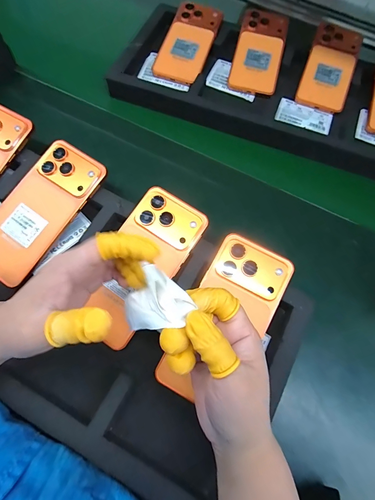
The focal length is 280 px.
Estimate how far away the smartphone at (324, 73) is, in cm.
44.4
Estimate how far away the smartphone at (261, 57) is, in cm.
45.1
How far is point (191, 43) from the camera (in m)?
0.448
